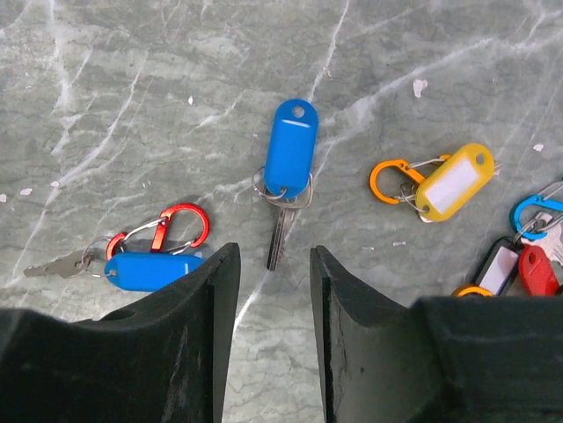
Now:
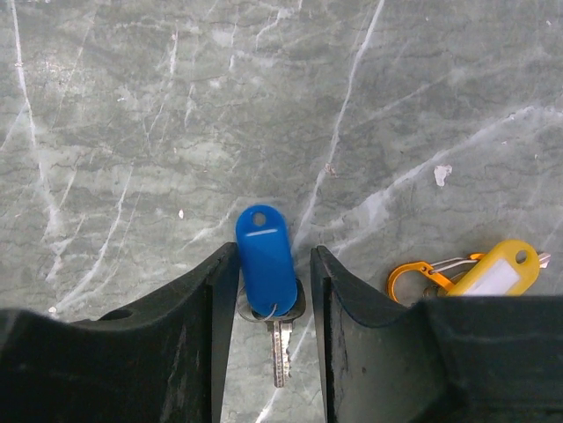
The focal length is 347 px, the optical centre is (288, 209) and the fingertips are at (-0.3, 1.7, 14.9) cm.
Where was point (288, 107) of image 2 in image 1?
[293, 13]
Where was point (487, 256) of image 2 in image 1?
[453, 156]
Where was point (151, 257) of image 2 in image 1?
[158, 139]
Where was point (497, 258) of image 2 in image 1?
[460, 157]
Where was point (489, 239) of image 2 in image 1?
[455, 147]
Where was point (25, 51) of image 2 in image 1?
out of view
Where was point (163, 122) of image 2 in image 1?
[180, 13]
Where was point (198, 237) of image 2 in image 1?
[204, 123]
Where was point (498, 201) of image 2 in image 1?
[463, 115]
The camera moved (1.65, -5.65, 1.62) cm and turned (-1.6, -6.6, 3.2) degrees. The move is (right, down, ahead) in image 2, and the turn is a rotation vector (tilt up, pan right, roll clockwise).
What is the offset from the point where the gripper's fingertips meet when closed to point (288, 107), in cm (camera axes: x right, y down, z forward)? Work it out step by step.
Same point in image 1: (293, 13)
Lens distortion: small
With the camera's turn undone = (293, 13) rotated by (1.6, 6.6, -3.2) degrees = (322, -2)
Shift in y = -2 - 107 = -109 px
Pixels from centre = -2 - 209 = -211 px
Depth = (focal length × move down - pixels from centre × move ahead) / shift = (347 × (-5.65) - (-211) × 1.62) / (-109) = (-1960.55 - (-341.82)) / (-109) = -1618.73 / (-109) = 14.9 cm
Right of the camera = (x - centre x) × depth / focal length = (288 - 288) × 14.9 / 347 = 0.0 cm
Down from the camera = (y - centre y) × depth / focal length = (107 - 209) × 14.9 / 347 = -4.4 cm
From the fingertips = (right, down, depth) - fingertips = (0.0, -4.4, 14.9) - (-0.3, 1.7, 14.9) = (0.3, -6.1, 0.0) cm
Is that point where the fingertips would close? no
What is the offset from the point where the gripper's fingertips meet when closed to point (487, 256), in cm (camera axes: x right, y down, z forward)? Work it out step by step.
Same point in image 1: (453, 156)
Lens distortion: small
With the camera's turn undone = (453, 156) rotated by (1.6, 6.6, -3.2) degrees = (502, 131)
Shift in y = 131 - 256 = -125 px
Pixels from centre = 131 - 209 = -78 px
Depth = (focal length × move down - pixels from centre × move ahead) / shift = (347 × (-5.65) - (-78) × 1.62) / (-125) = (-1960.55 - (-126.36)) / (-125) = -1834.19 / (-125) = 14.7 cm
Right of the camera = (x - centre x) × depth / focal length = (487 - 288) × 14.7 / 347 = 8.4 cm
Down from the camera = (y - centre y) × depth / focal length = (256 - 209) × 14.7 / 347 = 2.0 cm
From the fingertips = (right, down, depth) - fingertips = (8.4, 2.0, 14.7) - (-0.3, 1.7, 14.9) = (8.7, 0.3, -0.2) cm
Is that point where the fingertips would close? no
